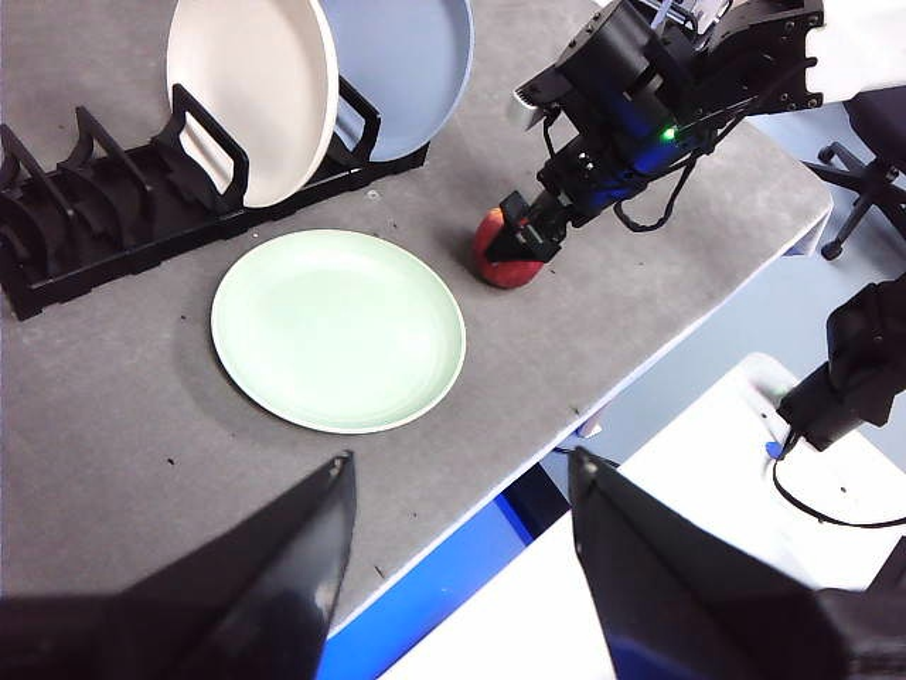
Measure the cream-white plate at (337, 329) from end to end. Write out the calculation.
True size ≈ 20.0 cm
Edges: (213, 331), (465, 331)
Apparent size = 465 - 213 = 252 px
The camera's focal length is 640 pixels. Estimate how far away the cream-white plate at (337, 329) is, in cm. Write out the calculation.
Distance = focal length · true size / apparent size = 640 · 20.0 / 252 = 50.8 cm
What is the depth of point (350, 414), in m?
0.491
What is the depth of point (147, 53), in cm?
66.8
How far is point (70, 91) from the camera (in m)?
0.609
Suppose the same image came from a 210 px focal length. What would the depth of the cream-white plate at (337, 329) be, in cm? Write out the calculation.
Distance = focal length · true size / apparent size = 210 · 20.0 / 252 = 16.7 cm
